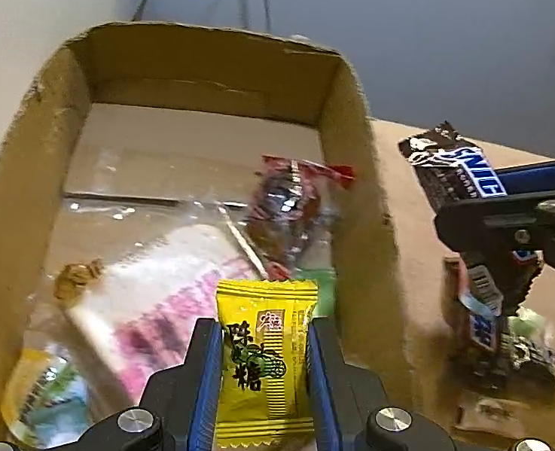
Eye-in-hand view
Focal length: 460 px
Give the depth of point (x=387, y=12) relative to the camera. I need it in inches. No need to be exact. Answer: 26
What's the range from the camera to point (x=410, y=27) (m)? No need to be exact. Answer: 0.67
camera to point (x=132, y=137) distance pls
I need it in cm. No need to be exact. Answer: 27
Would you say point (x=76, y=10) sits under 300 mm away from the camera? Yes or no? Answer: No.
